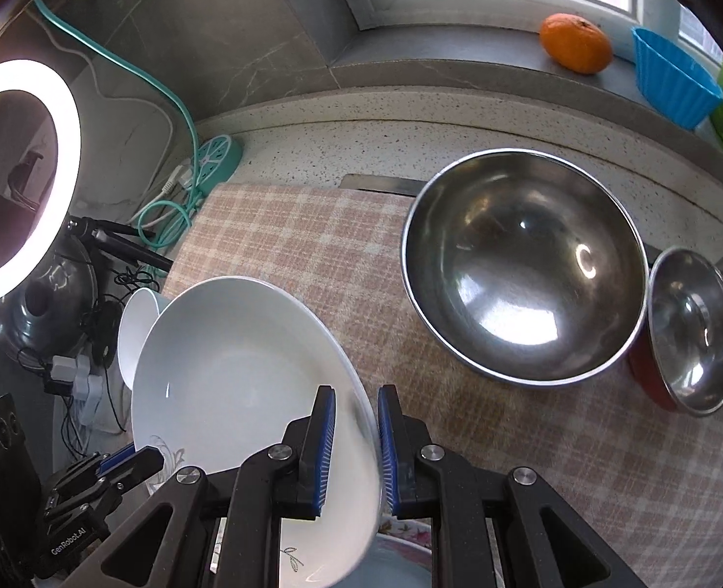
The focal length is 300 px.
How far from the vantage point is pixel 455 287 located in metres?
0.18

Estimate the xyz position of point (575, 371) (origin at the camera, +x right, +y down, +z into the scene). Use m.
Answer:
(0.107, 0.036, 0.119)

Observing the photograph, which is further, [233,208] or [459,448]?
[233,208]

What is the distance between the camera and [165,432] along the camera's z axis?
159mm

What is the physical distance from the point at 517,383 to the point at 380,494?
0.07 metres

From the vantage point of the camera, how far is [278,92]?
0.35 meters

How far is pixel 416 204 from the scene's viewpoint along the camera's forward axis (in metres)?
0.17

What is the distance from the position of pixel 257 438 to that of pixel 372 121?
0.37m

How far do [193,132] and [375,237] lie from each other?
0.29 m

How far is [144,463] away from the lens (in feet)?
0.44

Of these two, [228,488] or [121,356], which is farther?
[121,356]

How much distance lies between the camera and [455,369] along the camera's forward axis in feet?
0.64

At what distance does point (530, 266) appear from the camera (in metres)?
0.18

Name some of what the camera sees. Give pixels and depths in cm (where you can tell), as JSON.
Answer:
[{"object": "steel lid", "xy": [691, 333]}, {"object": "large steel bowl", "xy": [525, 264], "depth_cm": 17.8}, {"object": "ring light", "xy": [15, 182]}, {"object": "blue cup", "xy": [671, 83]}]

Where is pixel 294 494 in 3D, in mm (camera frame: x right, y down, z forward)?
(-16, 49, 62)

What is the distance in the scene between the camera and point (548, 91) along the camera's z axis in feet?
0.68

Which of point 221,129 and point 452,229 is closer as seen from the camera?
point 452,229

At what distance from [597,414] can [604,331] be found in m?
0.07
